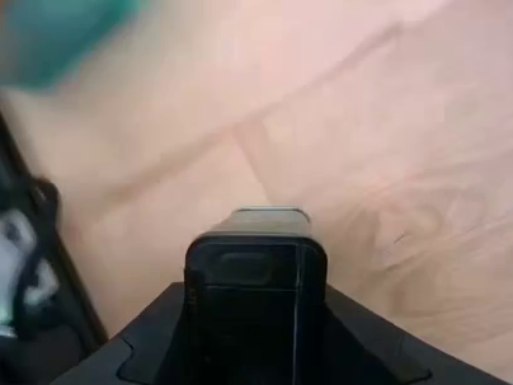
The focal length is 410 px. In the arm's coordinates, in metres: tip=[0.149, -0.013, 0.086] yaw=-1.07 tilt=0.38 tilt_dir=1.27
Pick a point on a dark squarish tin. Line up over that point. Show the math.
Dark squarish tin: pixel (253, 317)
Where the gripper would land: (241, 304)
Error right in the image ~ 0.007 m
Error up in the image ~ 0.002 m
Image right, in the arm's axes = (cos(yaw), sin(yaw)) = (cos(-1.07), sin(-1.07)) = (0.480, -0.877)
Image up, in the arm's axes = (-sin(yaw), cos(yaw)) = (0.877, 0.480)
Move = error right * image right + error up * image up = 0.007 * (0.480, -0.877) + 0.002 * (0.877, 0.480) = (0.005, -0.005) m
Target = tip + move = (0.149, -0.013) + (0.005, -0.005) = (0.154, -0.018) m
Distance to move = sqrt(0.005**2 + (-0.005)**2) = 0.007 m
Lined up to begin with (within 0.02 m)? 0.007 < 0.02, so yes
